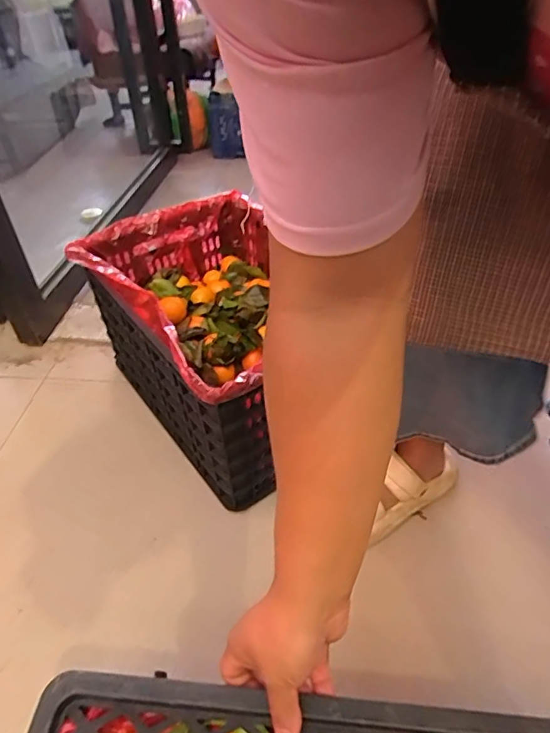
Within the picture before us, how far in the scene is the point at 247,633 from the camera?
1.153 feet

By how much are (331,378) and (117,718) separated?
0.307 meters

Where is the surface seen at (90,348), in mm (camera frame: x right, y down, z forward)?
(-404, -39, 1077)

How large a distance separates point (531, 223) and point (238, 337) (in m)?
0.491

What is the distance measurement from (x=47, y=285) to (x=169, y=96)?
936mm

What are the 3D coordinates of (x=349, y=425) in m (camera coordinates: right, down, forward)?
(0.046, 0.036, 0.304)

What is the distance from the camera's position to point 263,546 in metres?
0.725

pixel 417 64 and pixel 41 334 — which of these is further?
pixel 41 334

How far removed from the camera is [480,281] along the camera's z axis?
467mm

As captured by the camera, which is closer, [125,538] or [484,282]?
[484,282]

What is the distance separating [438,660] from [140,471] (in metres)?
0.525

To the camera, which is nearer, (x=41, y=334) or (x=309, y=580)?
(x=309, y=580)

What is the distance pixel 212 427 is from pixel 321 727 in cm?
36.9

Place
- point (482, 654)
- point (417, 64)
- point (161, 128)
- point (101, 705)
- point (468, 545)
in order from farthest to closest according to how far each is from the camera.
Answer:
1. point (161, 128)
2. point (468, 545)
3. point (482, 654)
4. point (101, 705)
5. point (417, 64)

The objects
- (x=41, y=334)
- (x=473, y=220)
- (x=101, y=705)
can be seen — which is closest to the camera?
(x=101, y=705)

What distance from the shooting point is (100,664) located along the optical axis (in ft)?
2.036

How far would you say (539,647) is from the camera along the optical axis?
0.632m

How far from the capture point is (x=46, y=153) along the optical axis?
2.210 m

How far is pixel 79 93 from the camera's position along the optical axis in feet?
7.703

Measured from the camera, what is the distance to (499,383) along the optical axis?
0.605 m

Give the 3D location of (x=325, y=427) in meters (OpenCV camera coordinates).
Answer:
(0.031, 0.037, 0.300)

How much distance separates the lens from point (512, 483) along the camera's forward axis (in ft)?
2.562

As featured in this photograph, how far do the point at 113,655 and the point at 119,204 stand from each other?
3.982 ft
